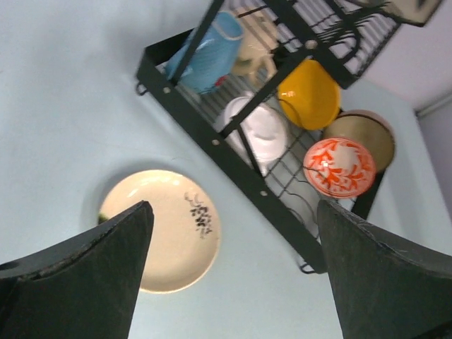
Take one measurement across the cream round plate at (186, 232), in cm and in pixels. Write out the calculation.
True size ≈ 15.1 cm
Opposite edges: (138, 172), (195, 281)
Apparent size = √((195 - 138)² + (281 - 172)²) = 123 px
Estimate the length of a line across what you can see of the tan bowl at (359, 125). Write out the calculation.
True size ≈ 11.1 cm
Opposite edges: (337, 118), (394, 153)
Apparent size = √((394 - 337)² + (153 - 118)²) = 67 px
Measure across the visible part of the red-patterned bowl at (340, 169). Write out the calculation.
True size ≈ 11.6 cm
Opposite edges: (305, 158), (373, 177)
Apparent size = √((373 - 305)² + (177 - 158)²) = 71 px
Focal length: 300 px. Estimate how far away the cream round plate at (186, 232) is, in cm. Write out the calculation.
Depth = focal length × true size / apparent size = 300 × 15.1 / 123 = 36.8 cm
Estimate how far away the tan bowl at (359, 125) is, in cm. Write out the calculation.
Depth = focal length × true size / apparent size = 300 × 11.1 / 67 = 49.7 cm
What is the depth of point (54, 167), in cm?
34.7
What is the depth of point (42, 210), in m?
0.324
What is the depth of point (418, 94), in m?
0.911
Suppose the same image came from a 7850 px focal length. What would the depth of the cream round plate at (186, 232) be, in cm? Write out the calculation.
Depth = focal length × true size / apparent size = 7850 × 15.1 / 123 = 963.7 cm
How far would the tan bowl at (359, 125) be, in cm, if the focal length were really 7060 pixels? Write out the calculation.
Depth = focal length × true size / apparent size = 7060 × 11.1 / 67 = 1169.6 cm
